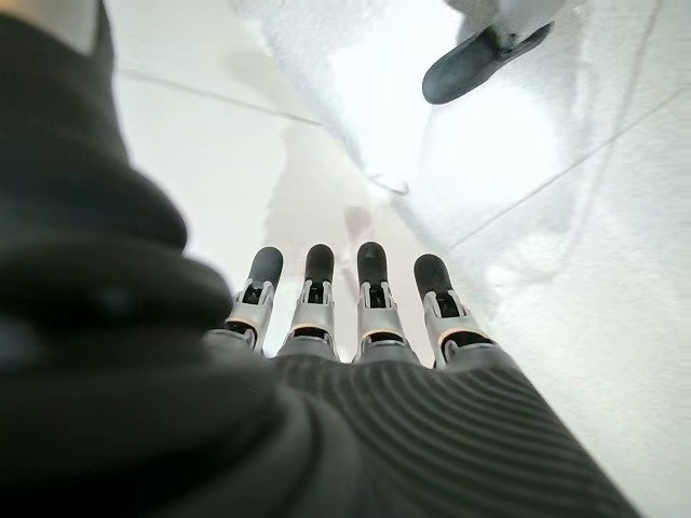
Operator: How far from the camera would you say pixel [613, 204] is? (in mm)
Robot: The depth is 472 millimeters.
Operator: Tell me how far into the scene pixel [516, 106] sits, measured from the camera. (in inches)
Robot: Looks like 18.6 inches.
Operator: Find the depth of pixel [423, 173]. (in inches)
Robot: About 21.3 inches.
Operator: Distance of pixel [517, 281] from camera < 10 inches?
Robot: Nope.
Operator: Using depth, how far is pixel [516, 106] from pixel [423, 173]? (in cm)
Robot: They're about 15.6 centimeters apart.
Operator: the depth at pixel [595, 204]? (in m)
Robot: Close to 0.479 meters.
